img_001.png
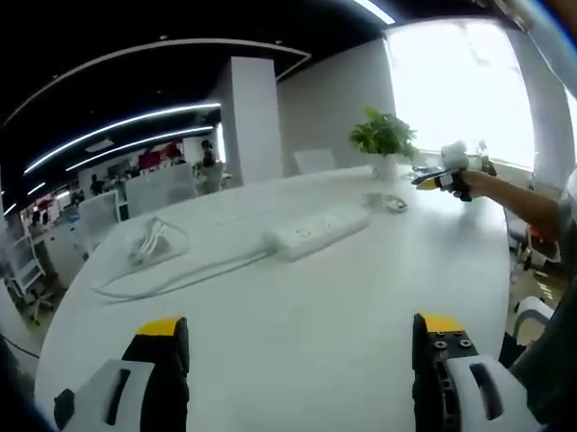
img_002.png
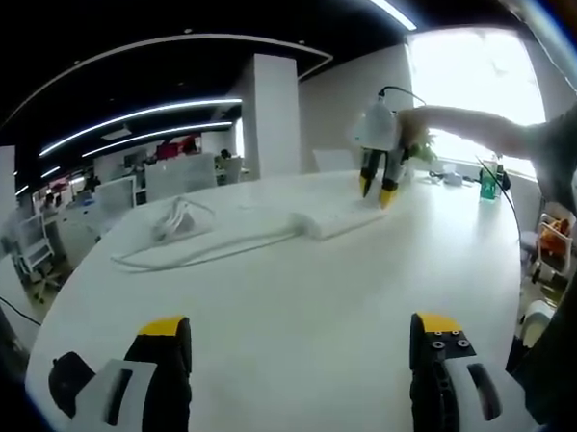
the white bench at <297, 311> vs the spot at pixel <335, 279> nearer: white bench at <297, 311>
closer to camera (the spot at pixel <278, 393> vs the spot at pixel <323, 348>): spot at pixel <278, 393>
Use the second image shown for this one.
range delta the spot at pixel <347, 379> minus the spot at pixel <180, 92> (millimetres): -3148
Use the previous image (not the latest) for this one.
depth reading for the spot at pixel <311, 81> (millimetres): 2794
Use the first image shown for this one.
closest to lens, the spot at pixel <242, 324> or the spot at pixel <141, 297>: spot at pixel <242, 324>
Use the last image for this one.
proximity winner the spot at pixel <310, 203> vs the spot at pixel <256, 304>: spot at pixel <256, 304>
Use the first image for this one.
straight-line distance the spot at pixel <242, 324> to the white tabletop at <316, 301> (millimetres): 82
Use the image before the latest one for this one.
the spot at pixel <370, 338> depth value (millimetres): 146
